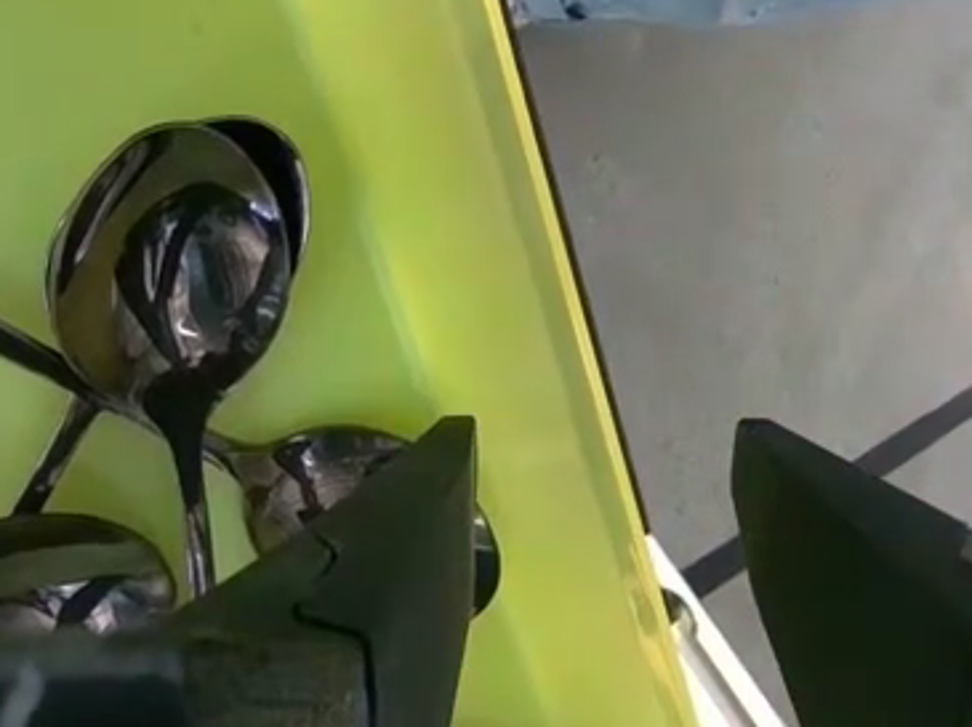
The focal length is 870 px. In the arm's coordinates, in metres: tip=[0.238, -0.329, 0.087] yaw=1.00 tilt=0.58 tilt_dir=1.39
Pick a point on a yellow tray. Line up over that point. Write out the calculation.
Yellow tray: at (501, 217)
Where the gripper would land: (369, 347)
Error right in the picture ≈ 0.003 m
Error up in the picture ≈ 0.029 m
Picture right, in the arm's axes = (cos(yaw), sin(yaw)) = (cos(1.00), sin(1.00)) = (0.540, 0.841)
Picture up, in the arm's axes = (-sin(yaw), cos(yaw)) = (-0.841, 0.540)
Move = error right × picture right + error up × picture up = 0.003 × (0.540, 0.841) + 0.029 × (-0.841, 0.540) = (-0.023, 0.018) m
Goal = tip + move = (0.238, -0.329) + (-0.023, 0.018) = (0.215, -0.311) m
Distance to move = √((-0.023)² + 0.018²) = 0.029 m
Lined up before moving (within 0.02 m)? 0.029 ≥ 0.02, so no
